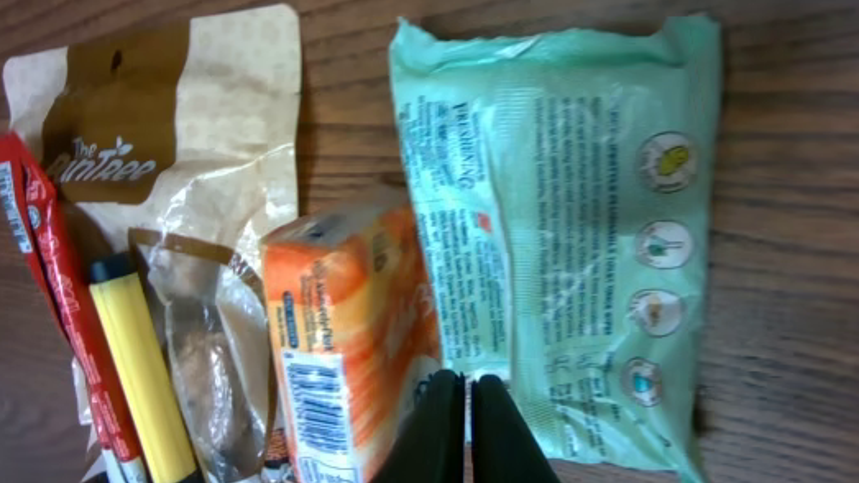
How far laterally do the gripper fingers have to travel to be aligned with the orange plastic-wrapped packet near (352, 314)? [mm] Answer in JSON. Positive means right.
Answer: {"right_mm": -28}
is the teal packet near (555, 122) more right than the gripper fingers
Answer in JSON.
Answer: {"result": true}
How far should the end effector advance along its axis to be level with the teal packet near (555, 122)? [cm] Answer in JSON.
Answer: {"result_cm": 3.9}
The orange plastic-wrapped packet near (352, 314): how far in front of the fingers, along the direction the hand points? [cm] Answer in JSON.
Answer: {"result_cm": 2.8}
